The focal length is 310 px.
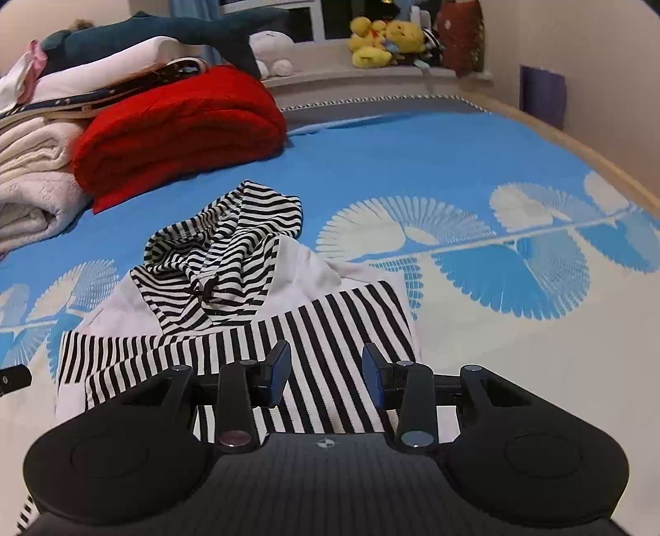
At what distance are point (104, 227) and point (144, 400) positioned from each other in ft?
2.364

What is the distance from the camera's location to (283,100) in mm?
1044

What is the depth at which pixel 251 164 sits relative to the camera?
70.8cm

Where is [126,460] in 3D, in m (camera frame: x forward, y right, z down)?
(0.043, -0.040, 0.036)

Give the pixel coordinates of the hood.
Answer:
(223, 243)

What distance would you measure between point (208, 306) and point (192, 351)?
7.0cm

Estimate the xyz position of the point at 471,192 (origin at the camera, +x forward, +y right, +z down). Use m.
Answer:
(0.510, 0.263, -0.156)

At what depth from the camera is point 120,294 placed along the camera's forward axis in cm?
36.9

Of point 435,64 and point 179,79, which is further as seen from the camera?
point 435,64

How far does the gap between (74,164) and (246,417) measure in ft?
2.791

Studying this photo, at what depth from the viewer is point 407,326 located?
0.987ft

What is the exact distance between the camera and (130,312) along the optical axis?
36.2 cm

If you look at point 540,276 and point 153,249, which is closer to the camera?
point 540,276

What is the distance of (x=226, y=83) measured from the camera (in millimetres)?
618

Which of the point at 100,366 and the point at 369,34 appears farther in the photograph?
the point at 369,34

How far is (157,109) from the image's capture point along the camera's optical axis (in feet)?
1.747

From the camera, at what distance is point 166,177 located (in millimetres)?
678

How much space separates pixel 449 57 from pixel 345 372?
138.9 cm
